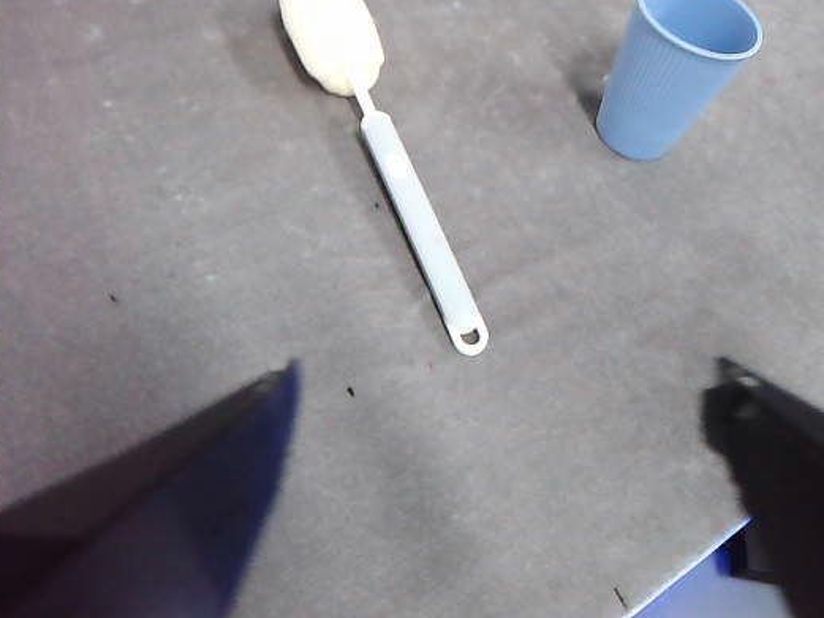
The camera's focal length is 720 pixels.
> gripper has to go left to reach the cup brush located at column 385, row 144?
Yes
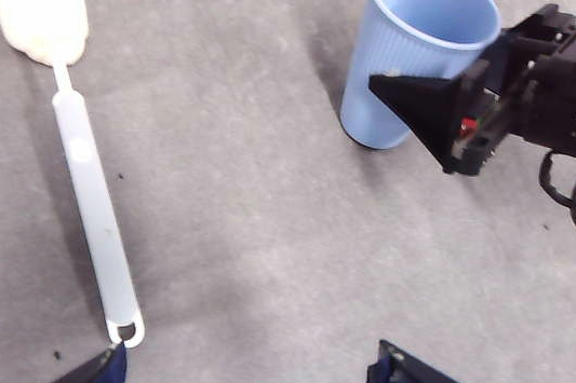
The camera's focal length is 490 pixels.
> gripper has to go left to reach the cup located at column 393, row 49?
No
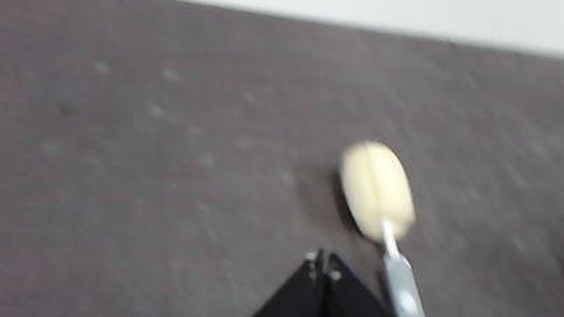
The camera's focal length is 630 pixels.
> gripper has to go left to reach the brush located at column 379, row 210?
No
